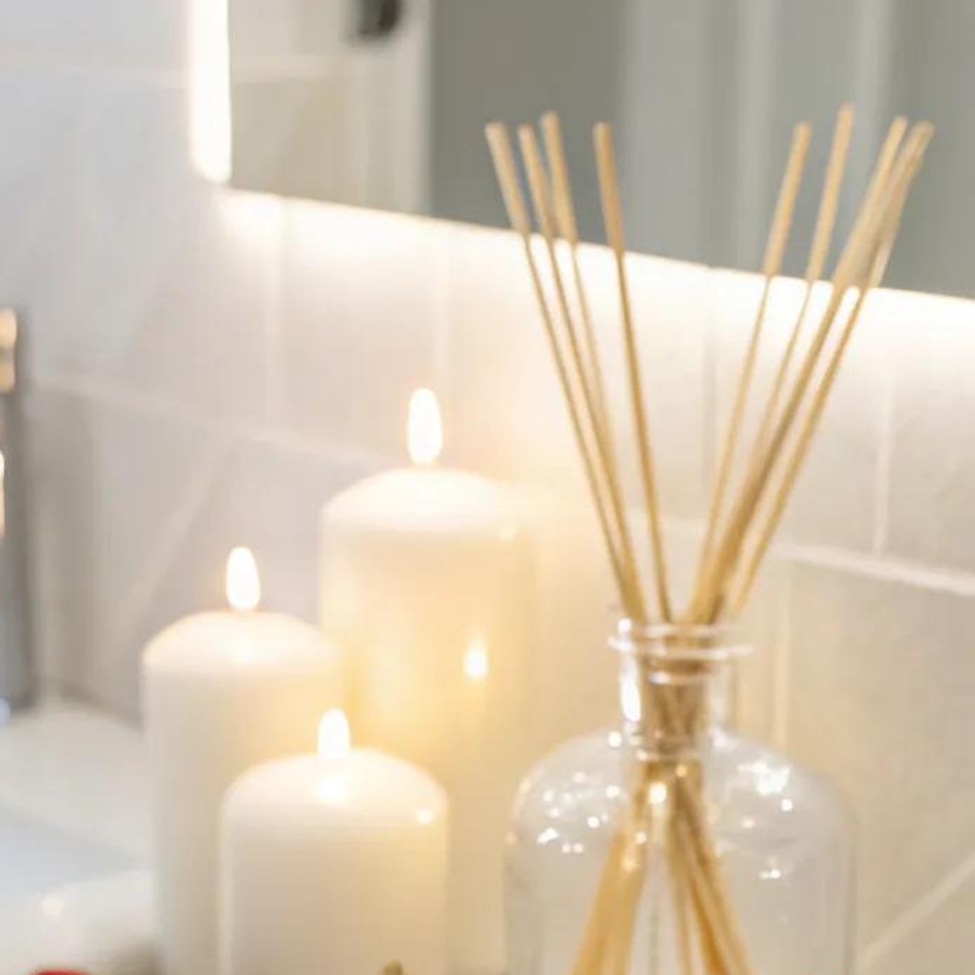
Straight-line distance, the reed diffuser located at <677, 796> to the bamboo reed stick located at <632, 356>: twelve centimetres.
Measured from the camera, the white pillar candle located at <437, 653> is one hundred twenty-six centimetres away.
